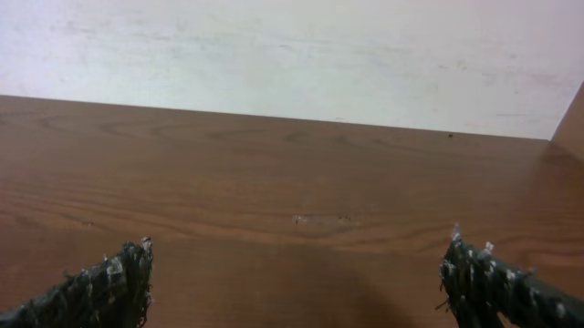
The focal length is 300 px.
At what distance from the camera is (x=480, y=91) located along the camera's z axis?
57.4cm

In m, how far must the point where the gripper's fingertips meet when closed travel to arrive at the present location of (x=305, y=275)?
0.211

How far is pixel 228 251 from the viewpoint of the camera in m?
0.310

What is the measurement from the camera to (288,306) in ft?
0.859

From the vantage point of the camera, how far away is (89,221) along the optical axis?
0.329 meters

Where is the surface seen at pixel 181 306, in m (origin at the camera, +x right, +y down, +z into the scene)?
(-0.093, 0.124, 0.253)

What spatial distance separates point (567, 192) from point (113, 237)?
2.091 ft

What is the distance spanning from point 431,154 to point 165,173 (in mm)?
445

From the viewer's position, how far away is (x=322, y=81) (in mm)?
575

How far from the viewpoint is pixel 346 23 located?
52.3 cm

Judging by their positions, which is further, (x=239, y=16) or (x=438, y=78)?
(x=438, y=78)

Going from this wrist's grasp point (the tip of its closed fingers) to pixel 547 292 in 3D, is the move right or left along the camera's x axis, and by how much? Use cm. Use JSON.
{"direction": "right", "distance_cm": 5.4}

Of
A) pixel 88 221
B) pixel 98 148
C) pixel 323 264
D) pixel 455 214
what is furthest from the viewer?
pixel 98 148

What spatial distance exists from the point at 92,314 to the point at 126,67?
0.613 m

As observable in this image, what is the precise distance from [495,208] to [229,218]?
36.2 cm

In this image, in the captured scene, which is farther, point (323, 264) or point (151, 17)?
point (151, 17)

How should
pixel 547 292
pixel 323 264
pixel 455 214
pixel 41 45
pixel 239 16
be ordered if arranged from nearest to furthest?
1. pixel 547 292
2. pixel 323 264
3. pixel 455 214
4. pixel 239 16
5. pixel 41 45

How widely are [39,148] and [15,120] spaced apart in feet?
0.444

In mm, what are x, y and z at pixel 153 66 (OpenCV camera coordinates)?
(-262, -187, 571)

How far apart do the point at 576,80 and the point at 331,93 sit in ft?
1.522

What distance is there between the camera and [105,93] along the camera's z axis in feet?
1.971

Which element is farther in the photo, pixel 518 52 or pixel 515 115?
pixel 515 115

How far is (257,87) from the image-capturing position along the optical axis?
1.919 feet

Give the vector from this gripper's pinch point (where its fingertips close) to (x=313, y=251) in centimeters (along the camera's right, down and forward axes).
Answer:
(2.6, 6.1, 22.4)

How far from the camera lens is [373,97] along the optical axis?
1.925 feet

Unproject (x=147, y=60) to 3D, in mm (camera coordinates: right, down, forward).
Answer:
(-273, -196, 566)

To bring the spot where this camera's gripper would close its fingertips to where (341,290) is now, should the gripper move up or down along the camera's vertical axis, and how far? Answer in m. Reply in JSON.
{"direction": "down", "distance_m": 0.086}
